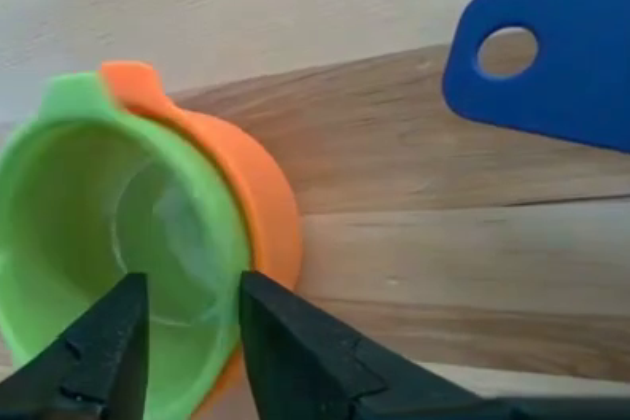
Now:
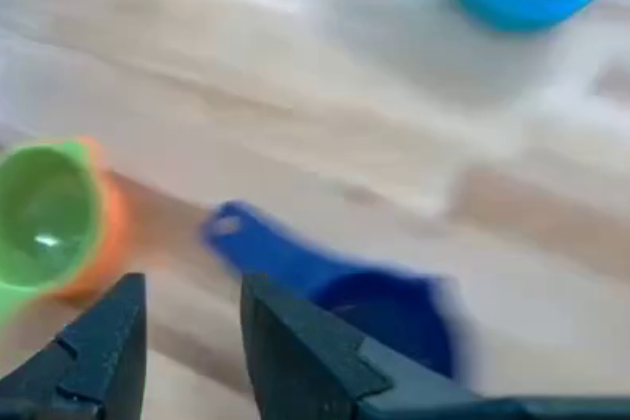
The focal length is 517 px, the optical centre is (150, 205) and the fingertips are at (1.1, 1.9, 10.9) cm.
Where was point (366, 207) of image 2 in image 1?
out of view
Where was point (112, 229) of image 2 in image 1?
[238, 184]
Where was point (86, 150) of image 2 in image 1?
[106, 85]
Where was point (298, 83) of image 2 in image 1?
out of view
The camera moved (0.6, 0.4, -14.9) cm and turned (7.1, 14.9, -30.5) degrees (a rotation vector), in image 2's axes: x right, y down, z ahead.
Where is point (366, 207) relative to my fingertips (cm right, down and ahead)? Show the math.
In image 1: out of view, so can't triangulate
Depth ≈ 28.8 cm
Right of the camera = (x - centre x) · depth / focal length = (366 - 150) · 28.8 / 517 = 12.0 cm
Down from the camera = (y - centre y) · depth / focal length = (207 - 205) · 28.8 / 517 = 0.1 cm
From the fingertips = (right, down, depth) - fingertips = (12.0, 0.1, 28.8) - (1.1, 1.9, 10.9) = (10.9, -1.8, 17.9) cm
Would the fingertips close on that exact spot? no
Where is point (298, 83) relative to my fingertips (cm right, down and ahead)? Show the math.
In image 1: out of view, so can't triangulate
Depth ≈ 31.3 cm
Right of the camera = (x - centre x) · depth / focal length = (298 - 150) · 31.3 / 517 = 9.0 cm
Down from the camera = (y - centre y) · depth / focal length = (83 - 205) · 31.3 / 517 = -7.4 cm
From the fingertips = (right, down, depth) - fingertips = (9.0, -7.4, 31.3) - (1.1, 1.9, 10.9) = (7.9, -9.3, 20.4) cm
Would the fingertips close on that exact spot? no
